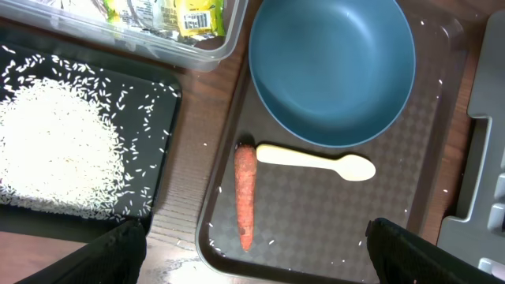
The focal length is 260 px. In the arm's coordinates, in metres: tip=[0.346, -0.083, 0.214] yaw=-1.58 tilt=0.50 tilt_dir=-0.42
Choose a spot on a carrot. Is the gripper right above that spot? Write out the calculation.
Carrot: pixel (246, 162)
Going straight down, the gripper lands at: (214, 169)
Offset right in the image ≈ 0.034 m
Offset up in the image ≈ 0.010 m
Image right, in the arm's axes = (cos(yaw), sin(yaw)) = (cos(-1.58), sin(-1.58)) = (-0.009, -1.000)
Image up, in the arm's axes = (-sin(yaw), cos(yaw)) = (1.000, -0.009)
Move = offset right × image right + offset up × image up = 0.034 × (-0.009, -1.000) + 0.010 × (1.000, -0.009) = (0.010, -0.034) m
Target = tip + move = (0.346, -0.083) + (0.010, -0.034) = (0.356, -0.117) m
Length of the move = √(0.010² + (-0.034)²) = 0.035 m
Lined up (within 0.02 m)? 0.035 ≥ 0.02, so no
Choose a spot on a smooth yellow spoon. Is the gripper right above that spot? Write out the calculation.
Smooth yellow spoon: pixel (353, 166)
Going straight down, the gripper lands at: (214, 169)
Offset right in the image ≈ 0.177 m
Offset up in the image ≈ 0.003 m
Image right, in the arm's axes = (cos(yaw), sin(yaw)) = (cos(-1.58), sin(-1.58)) = (-0.009, -1.000)
Image up, in the arm's axes = (-sin(yaw), cos(yaw)) = (1.000, -0.009)
Move = offset right × image right + offset up × image up = 0.177 × (-0.009, -1.000) + 0.003 × (1.000, -0.009) = (0.001, -0.177) m
Target = tip + move = (0.346, -0.083) + (0.001, -0.177) = (0.347, -0.260) m
Length of the move = √(0.001² + (-0.177)²) = 0.177 m
Lined up (within 0.02 m)? 0.177 ≥ 0.02, so no
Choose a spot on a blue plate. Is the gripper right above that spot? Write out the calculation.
Blue plate: pixel (332, 52)
Going straight down, the gripper lands at: (214, 169)
Offset right in the image ≈ 0.150 m
Offset up in the image ≈ 0.151 m
Image right, in the arm's axes = (cos(yaw), sin(yaw)) = (cos(-1.58), sin(-1.58)) = (-0.009, -1.000)
Image up, in the arm's axes = (-sin(yaw), cos(yaw)) = (1.000, -0.009)
Move = offset right × image right + offset up × image up = 0.150 × (-0.009, -1.000) + 0.151 × (1.000, -0.009) = (0.150, -0.151) m
Target = tip + move = (0.346, -0.083) + (0.150, -0.151) = (0.496, -0.234) m
Length of the move = √(0.150² + (-0.151)²) = 0.213 m
Lined up (within 0.02 m)? 0.213 ≥ 0.02, so no
